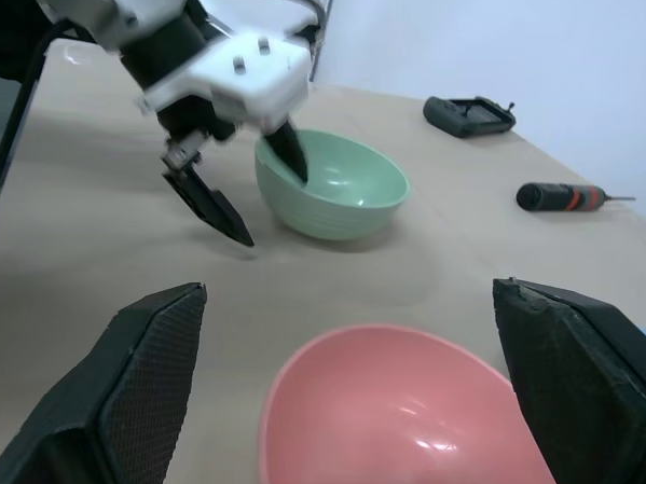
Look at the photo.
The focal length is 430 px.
From where this photo was taken, how far away is the spot at <140, 390>? No need to be exact. Answer: 6 cm
Hey, which is nearer the camera, the spot at <368, 217> or the pink bowl at <394, 418>? Answer: the pink bowl at <394, 418>
The spot at <398, 288> farther than the spot at <280, 69> by? No need to be exact. Answer: 11 cm
For this image, is the camera closer to the spot at <308, 236> or not, when compared with the spot at <425, 461>? Answer yes or no. Answer: no
depth from camera for the spot at <435, 436>
No need to be exact. Answer: 23 cm
